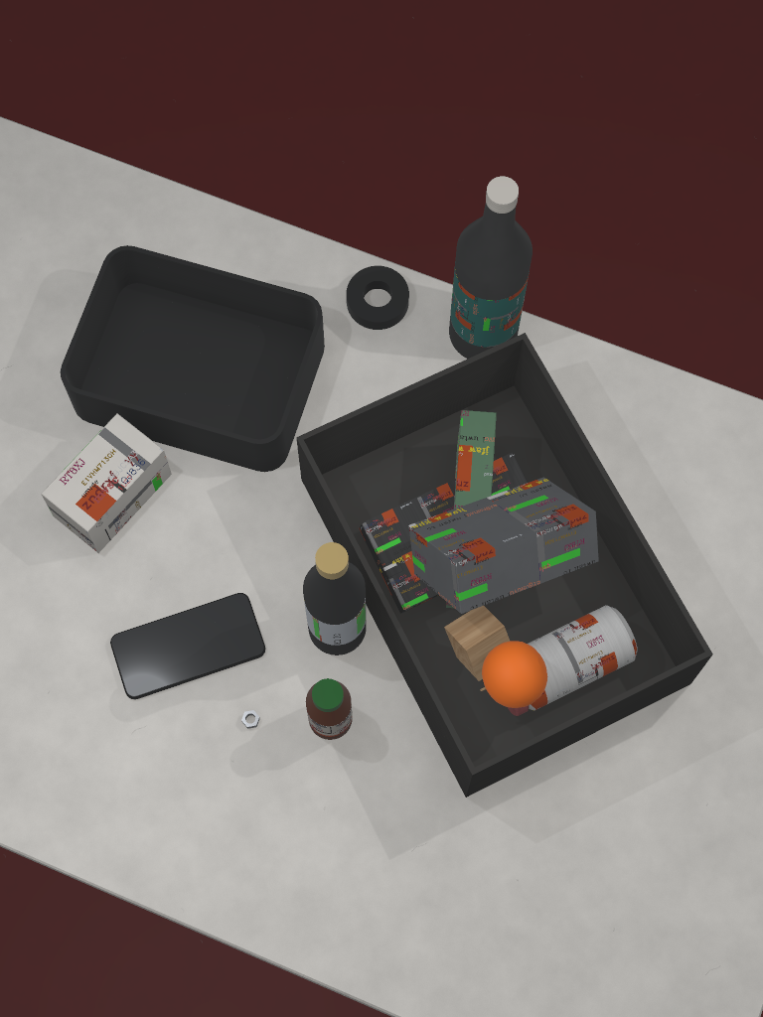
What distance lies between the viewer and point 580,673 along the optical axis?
1652 millimetres

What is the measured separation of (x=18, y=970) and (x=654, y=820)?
3.755 feet

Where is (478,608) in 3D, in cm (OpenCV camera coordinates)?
(9.6, 9.9, 165.8)

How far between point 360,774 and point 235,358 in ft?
1.569

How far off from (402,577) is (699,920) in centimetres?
44.6

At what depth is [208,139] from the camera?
9.420 feet

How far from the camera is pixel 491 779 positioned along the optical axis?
5.364 feet

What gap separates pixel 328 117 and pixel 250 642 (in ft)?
4.692

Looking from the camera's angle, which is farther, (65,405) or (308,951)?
(65,405)

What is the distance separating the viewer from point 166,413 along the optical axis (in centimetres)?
180.3

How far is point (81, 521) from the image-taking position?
1.689m

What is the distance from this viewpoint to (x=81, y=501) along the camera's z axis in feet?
5.565

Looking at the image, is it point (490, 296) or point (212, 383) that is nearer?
point (490, 296)

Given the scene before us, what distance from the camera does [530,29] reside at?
116.11 inches

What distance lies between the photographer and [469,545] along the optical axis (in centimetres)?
158.5

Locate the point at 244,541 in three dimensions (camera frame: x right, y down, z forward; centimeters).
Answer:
(-14.4, 3.5, 175.7)

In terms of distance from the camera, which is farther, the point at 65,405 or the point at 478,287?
the point at 65,405
